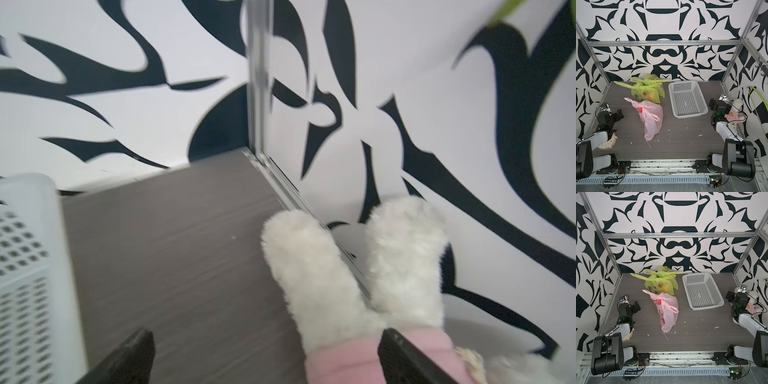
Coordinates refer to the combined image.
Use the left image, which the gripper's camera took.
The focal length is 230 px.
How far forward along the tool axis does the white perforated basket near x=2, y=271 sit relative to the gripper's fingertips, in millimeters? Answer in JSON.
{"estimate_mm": 133}
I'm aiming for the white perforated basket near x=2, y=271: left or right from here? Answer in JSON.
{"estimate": "left"}
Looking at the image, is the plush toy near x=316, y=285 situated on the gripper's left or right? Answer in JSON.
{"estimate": "right"}
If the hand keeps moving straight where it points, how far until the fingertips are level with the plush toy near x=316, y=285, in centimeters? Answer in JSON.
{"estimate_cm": 9}
